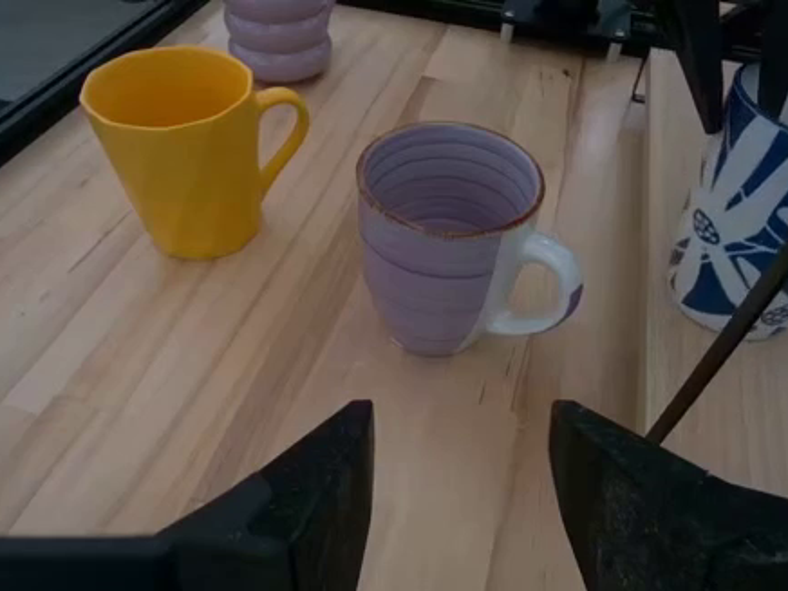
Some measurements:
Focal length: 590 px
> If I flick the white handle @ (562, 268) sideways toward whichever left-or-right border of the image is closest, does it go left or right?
right
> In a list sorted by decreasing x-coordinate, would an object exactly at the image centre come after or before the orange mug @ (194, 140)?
before
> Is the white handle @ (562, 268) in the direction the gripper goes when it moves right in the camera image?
yes
